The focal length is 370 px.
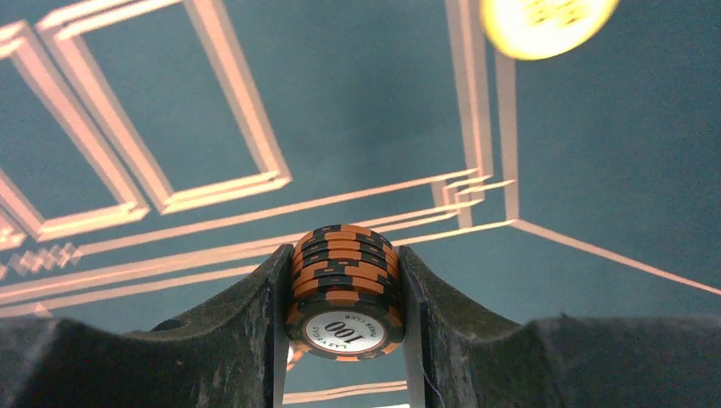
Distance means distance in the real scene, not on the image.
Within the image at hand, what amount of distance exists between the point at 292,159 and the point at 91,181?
0.391 ft

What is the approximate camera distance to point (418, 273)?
0.109 meters

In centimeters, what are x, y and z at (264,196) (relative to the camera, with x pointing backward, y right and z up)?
(-21.3, -5.7, 0.5)

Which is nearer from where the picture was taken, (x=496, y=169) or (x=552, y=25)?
(x=552, y=25)

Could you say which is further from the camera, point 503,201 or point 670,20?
point 503,201

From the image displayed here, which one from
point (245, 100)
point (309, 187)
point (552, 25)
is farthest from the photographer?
point (309, 187)

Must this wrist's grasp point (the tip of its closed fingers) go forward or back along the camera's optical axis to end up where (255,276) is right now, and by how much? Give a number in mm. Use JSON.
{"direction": "back", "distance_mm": 41}

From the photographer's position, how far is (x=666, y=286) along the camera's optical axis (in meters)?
0.247

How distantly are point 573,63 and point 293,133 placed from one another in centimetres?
13.9

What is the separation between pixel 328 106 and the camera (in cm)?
18.4

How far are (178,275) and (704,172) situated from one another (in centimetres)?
32.4

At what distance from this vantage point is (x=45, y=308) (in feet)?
0.893

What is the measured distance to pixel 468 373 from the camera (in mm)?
52

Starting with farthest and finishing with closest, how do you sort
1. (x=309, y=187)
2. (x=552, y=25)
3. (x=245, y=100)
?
1. (x=309, y=187)
2. (x=245, y=100)
3. (x=552, y=25)

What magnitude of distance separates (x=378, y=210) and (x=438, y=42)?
95 mm

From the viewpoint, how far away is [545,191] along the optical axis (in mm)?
208

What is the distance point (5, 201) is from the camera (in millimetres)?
220

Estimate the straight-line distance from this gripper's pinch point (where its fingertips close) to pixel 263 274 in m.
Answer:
0.047

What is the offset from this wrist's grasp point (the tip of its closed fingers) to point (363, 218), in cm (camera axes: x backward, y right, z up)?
(-7.1, 0.6, 1.1)

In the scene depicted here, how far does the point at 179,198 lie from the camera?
216 mm

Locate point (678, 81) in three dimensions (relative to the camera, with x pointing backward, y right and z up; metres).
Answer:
(-0.173, 0.150, 0.059)

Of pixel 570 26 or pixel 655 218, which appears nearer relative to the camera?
pixel 570 26

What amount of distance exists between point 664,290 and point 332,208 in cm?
23.4

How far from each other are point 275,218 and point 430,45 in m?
0.128

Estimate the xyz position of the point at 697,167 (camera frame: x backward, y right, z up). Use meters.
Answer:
(-0.198, 0.182, 0.021)

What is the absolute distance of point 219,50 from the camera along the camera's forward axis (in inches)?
6.68

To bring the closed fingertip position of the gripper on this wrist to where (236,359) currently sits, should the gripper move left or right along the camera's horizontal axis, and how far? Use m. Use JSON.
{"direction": "left", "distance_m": 0.021}
